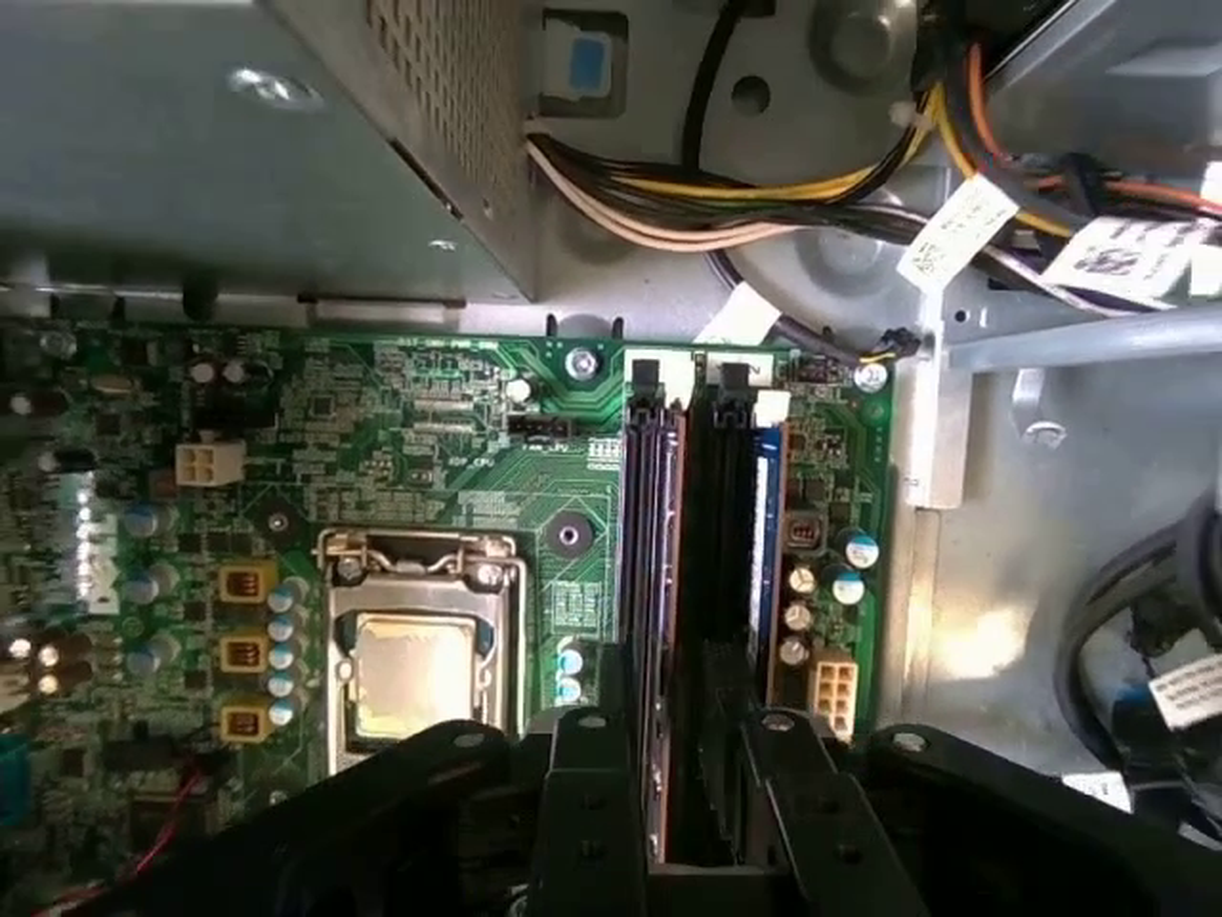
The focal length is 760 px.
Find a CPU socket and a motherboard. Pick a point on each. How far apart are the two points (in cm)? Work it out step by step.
CPU socket: at (426, 606), depth ≈ 19.0 cm
Motherboard: at (294, 549), depth ≈ 19.4 cm
Gap in the image plane ≈ 3.8 cm
Depth gap = 19.4 − 19.0 = 0.4 cm
Distance = √(gap in the image plane² + depth gap²) = √(3.8² + 0.4²) = 3.8 cm
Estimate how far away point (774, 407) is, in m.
0.17
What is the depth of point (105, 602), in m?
0.20
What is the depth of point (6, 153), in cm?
8.1
